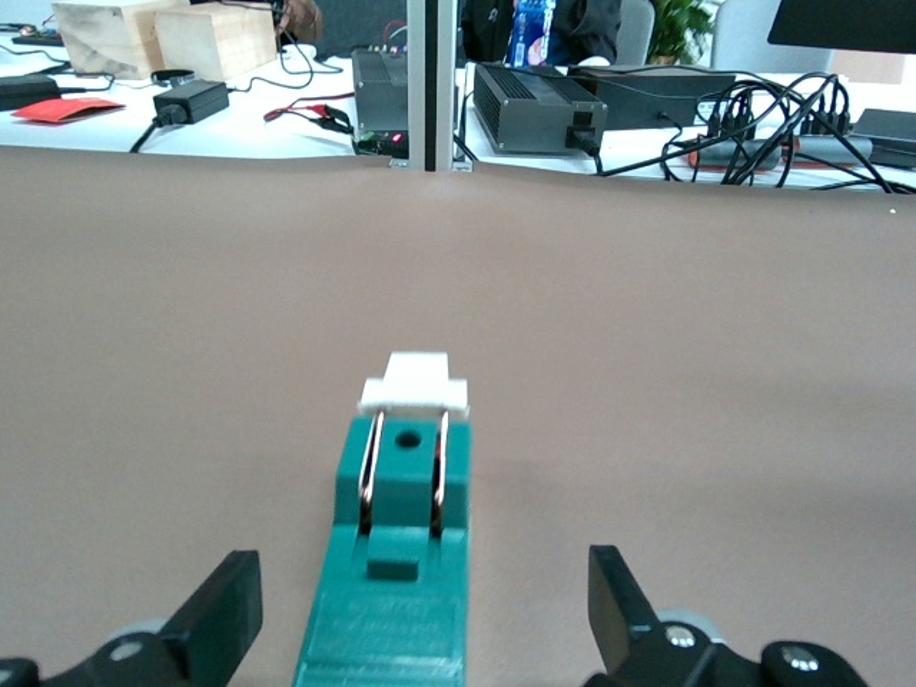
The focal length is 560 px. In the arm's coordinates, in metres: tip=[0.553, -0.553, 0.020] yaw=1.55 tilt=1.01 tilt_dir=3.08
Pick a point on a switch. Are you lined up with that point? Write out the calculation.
Switch: at (394, 566)
Spot straight below the gripper: (427, 559)
Gap right in the picture ≈ -0.009 m
Gap up in the picture ≈ -0.008 m
Picture right, in the arm's axes = (cos(yaw), sin(yaw)) = (cos(1.55), sin(1.55)) = (0.021, 1.000)
Picture up, in the arm's axes = (-sin(yaw), cos(yaw)) = (-1.000, 0.021)
Move = gap right × picture right + gap up × picture up = -0.009 × (0.021, 1.000) + (-0.008) × (-1.000, 0.021) = (0.008, -0.009) m
Target = tip + move = (0.553, -0.553) + (0.008, -0.009) = (0.561, -0.562) m
Length of the move = √(0.008² + (-0.009)²) = 0.012 m
Lined up (within 0.02 m)? 0.012 < 0.02, so yes
